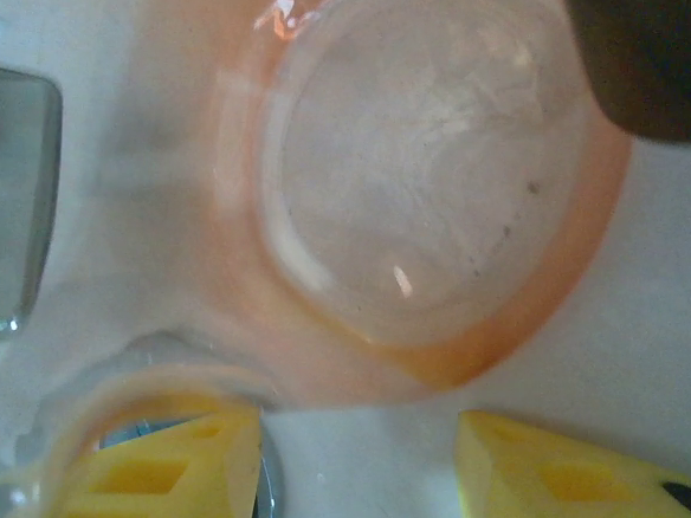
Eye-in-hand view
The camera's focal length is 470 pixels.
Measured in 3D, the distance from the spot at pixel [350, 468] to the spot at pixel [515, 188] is 7.7 cm.
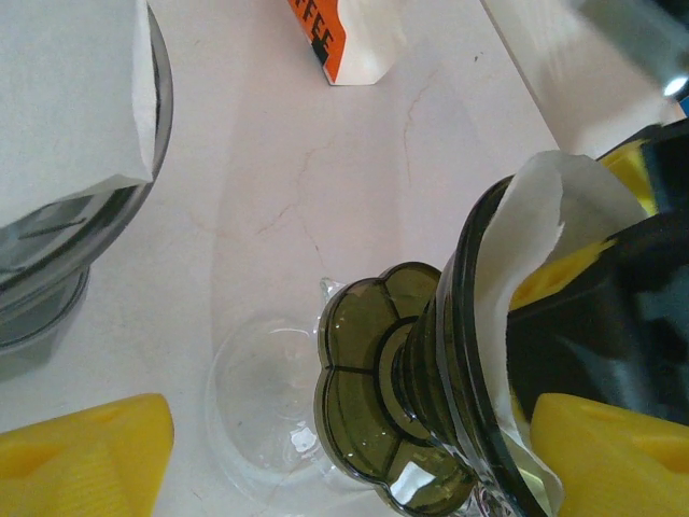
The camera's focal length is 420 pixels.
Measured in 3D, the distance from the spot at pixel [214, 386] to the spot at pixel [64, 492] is 17.9 cm.
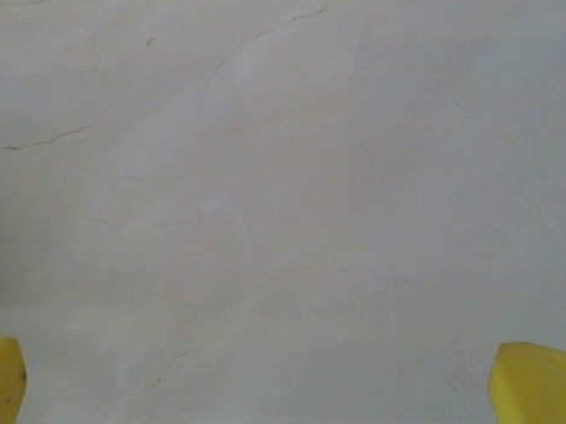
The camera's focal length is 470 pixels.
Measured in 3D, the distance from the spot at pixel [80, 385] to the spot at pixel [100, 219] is 7.5 cm.
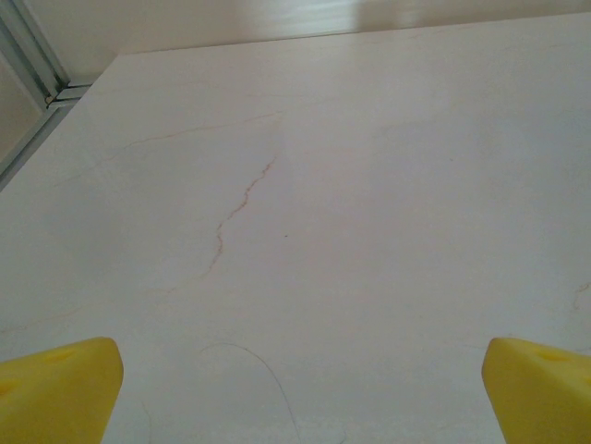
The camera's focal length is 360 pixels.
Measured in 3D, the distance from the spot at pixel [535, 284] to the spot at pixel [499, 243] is 2.8 cm.
